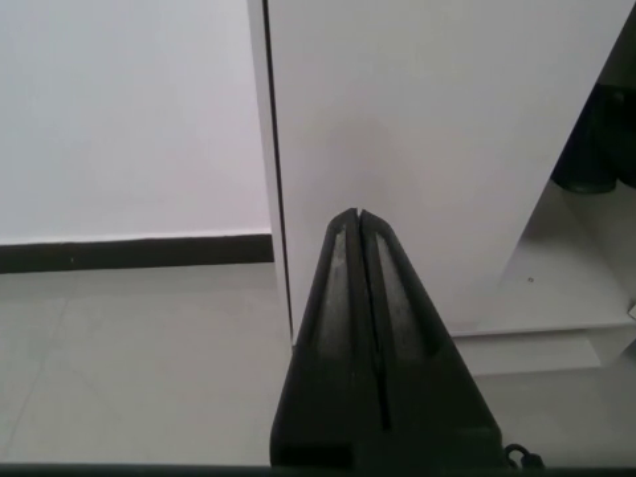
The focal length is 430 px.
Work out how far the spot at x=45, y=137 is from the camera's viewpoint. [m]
0.535 m.
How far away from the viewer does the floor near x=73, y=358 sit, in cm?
59.5 cm.
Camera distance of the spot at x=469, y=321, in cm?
47.4 cm.
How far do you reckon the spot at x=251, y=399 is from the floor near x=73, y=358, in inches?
10.2 in.
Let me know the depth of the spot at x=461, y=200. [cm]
34.2 cm.
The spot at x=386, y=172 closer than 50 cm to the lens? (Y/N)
Y.
